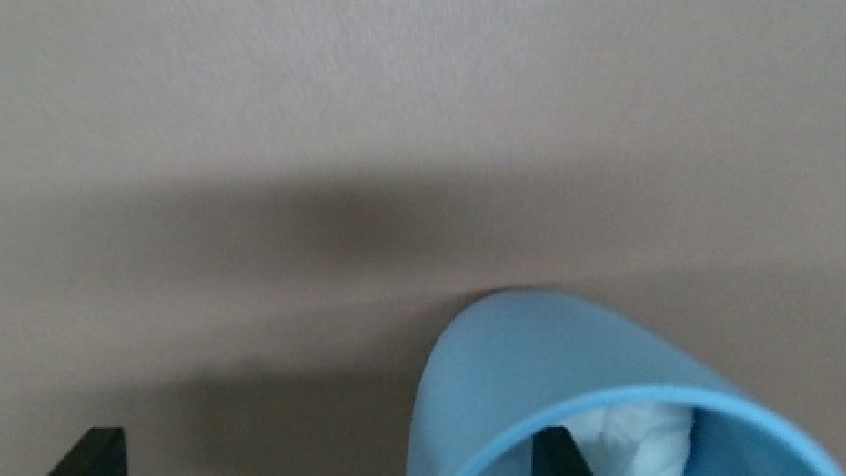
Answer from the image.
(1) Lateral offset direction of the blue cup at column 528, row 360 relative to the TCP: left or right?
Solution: right
